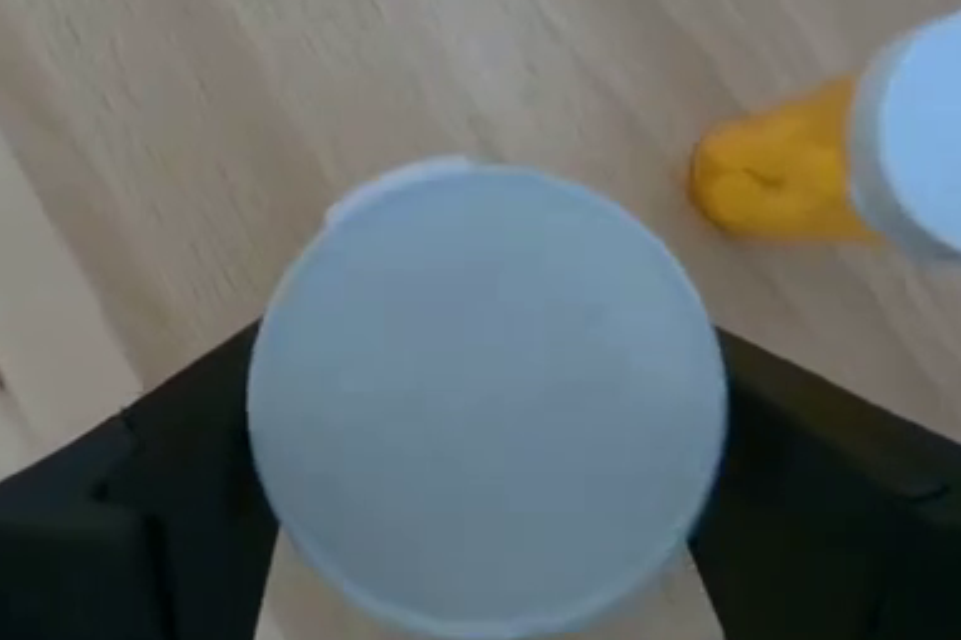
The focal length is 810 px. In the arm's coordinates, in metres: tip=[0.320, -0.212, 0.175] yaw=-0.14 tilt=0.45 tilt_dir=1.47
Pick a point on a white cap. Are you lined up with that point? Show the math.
White cap: pixel (485, 400)
Where the gripper would land: (474, 340)
Gap right in the image ≈ -0.002 m
Gap up in the image ≈ -0.003 m
Image right, in the arm's axes = (cos(yaw), sin(yaw)) = (cos(-0.14), sin(-0.14)) = (0.990, -0.140)
Image up, in the arm's axes = (-sin(yaw), cos(yaw)) = (0.140, 0.990)
Move = gap right · image right + gap up · image up = -0.002 · (0.990, -0.140) + (-0.003) · (0.140, 0.990) = (-0.002, -0.003) m
New position = tip + move = (0.320, -0.212) + (-0.002, -0.003) = (0.318, -0.215) m
Distance to move = √((-0.002)² + (-0.003)²) = 0.004 m
Lined up (within 0.02 m)? 0.004 < 0.02, so yes
